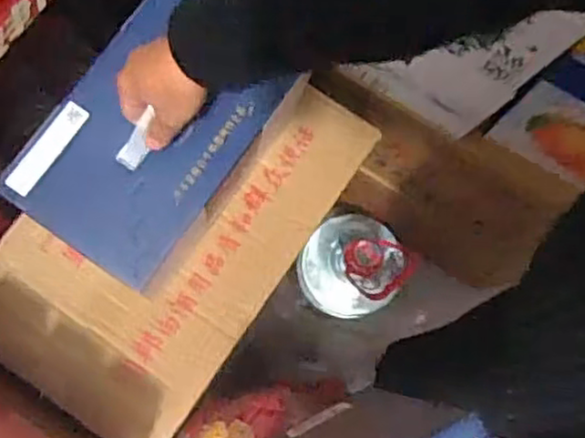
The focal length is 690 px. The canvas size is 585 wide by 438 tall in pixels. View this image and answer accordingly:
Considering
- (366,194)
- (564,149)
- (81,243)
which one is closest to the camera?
(81,243)

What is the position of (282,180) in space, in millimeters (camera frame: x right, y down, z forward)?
(-12, -46, 827)

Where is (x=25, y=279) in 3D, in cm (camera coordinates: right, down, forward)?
(-30.0, 6.8, 75.4)

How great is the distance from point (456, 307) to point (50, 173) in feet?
2.720

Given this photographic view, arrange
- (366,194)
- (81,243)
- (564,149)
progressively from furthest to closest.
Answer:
1. (366,194)
2. (564,149)
3. (81,243)

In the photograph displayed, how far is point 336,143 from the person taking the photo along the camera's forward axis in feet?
2.736

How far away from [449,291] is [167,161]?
29.75 inches

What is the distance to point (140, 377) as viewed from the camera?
758 millimetres

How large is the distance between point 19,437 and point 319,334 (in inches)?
28.86

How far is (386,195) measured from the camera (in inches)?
43.85

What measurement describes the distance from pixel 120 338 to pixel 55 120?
0.929 ft

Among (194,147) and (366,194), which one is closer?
(194,147)

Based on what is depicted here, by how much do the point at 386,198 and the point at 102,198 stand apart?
2.038 ft

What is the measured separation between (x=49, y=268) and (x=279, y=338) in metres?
0.577

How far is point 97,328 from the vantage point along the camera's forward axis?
762 mm

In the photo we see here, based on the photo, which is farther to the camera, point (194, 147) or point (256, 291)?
point (256, 291)

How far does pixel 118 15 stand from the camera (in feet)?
3.289

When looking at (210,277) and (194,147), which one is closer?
(194,147)

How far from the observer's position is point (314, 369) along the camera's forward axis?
917 mm

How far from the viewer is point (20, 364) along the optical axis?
0.744m

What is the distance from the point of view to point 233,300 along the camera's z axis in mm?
796

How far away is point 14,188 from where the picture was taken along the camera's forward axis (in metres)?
0.568

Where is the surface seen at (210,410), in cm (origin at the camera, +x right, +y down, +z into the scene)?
(-8.9, 20.5, 74.4)
